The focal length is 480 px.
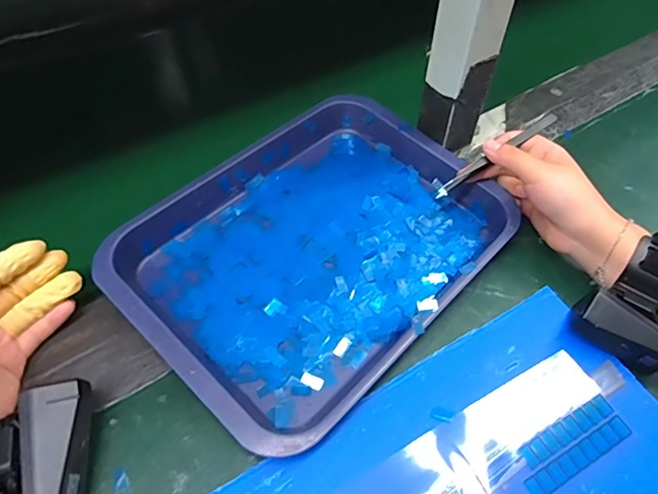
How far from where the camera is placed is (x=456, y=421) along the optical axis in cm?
30.9

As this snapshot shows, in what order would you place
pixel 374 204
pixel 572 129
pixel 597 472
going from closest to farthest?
pixel 597 472 → pixel 374 204 → pixel 572 129

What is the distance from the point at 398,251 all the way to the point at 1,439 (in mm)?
278

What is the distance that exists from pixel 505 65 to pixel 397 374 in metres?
0.752

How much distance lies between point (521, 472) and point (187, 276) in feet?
0.895

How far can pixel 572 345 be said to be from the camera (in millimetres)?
338

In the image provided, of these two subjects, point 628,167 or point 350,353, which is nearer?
point 350,353

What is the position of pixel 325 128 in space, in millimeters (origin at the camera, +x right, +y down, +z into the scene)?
(-2, -115, 465)

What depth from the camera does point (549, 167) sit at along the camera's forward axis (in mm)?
354

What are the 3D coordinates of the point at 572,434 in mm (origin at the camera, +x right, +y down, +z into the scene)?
(160, 124, 303)

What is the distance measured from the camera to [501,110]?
508 mm

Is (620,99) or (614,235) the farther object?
(620,99)

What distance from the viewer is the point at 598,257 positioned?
1.127 ft

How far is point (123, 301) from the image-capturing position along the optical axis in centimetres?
33.8

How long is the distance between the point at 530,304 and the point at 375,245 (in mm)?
131

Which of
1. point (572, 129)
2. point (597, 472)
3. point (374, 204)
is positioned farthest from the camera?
point (572, 129)

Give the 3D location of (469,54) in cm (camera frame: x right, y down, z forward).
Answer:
(11.0, -15.0, 36.4)

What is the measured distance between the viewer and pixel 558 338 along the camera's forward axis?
342 millimetres

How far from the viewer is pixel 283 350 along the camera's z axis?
1.123 feet

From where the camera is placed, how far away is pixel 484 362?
13.18 inches

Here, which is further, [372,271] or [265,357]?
[372,271]

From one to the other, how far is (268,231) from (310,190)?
53 millimetres

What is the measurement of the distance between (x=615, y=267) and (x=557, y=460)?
14.4 centimetres
